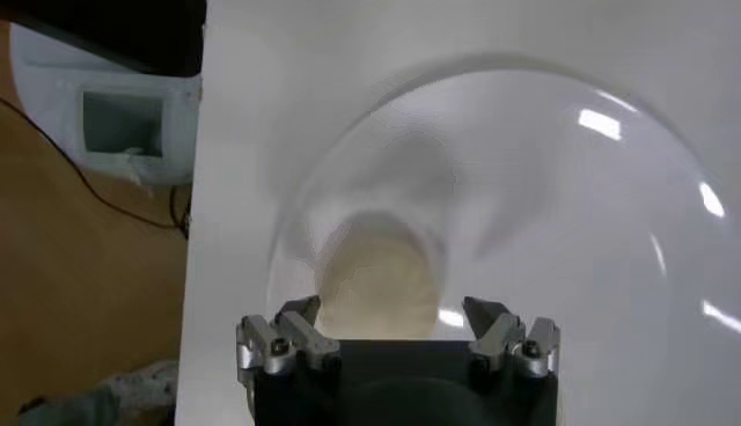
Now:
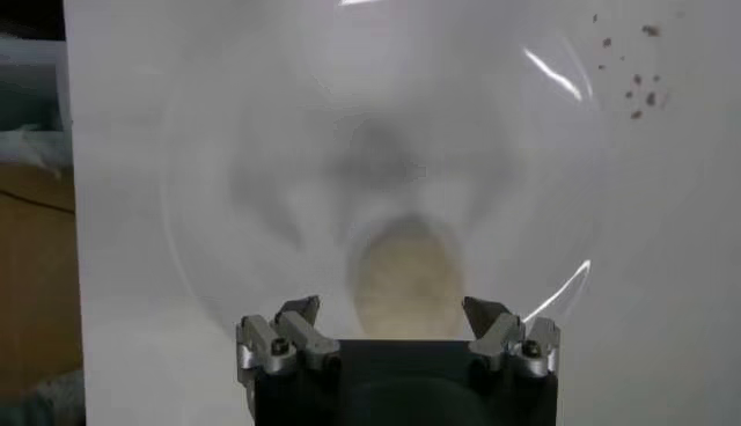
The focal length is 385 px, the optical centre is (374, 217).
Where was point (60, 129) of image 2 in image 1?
[158, 153]
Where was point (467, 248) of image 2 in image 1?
[564, 385]
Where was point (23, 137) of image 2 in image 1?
[129, 159]
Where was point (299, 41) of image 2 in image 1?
[413, 157]
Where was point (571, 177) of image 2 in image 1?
[694, 324]
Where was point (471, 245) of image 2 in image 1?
[569, 383]
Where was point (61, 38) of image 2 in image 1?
[171, 74]
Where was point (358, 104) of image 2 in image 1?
[465, 224]
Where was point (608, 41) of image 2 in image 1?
out of view
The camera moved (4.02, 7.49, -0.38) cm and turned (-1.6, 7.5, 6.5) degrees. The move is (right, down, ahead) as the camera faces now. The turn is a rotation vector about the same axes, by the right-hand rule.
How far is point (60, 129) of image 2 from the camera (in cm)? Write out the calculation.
Same point in image 1: (158, 153)
Lens distortion: small
Without the rotation = (158, 153) rotated by (1.6, -7.5, -6.5) degrees = (78, 166)
Parallax in y = 166 - 129 = 37 px
Pixels from centre = 166 - 217 = -51 px
Depth = (focal length · move down - pixels from centre · move ahead) / parallax = (385 · 7.49 - (-51) · (-0.38)) / 37 = (2883.65 - 19.38) / 37 = 2864.27 / 37 = 77.4 cm
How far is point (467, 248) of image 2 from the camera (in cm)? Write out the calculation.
Same point in image 1: (564, 385)
Lens distortion: small
Without the rotation = (564, 385) rotated by (1.6, -7.5, -6.5) degrees = (519, 345)
Parallax in y = 345 - 248 = 97 px
Pixels from centre = 345 - 217 = 128 px
Depth = (focal length · move down - pixels from centre · move ahead) / parallax = (385 · 7.49 - 128 · (-0.38)) / 97 = (2883.65 - (-48.64)) / 97 = 2932.29 / 97 = 30.2 cm
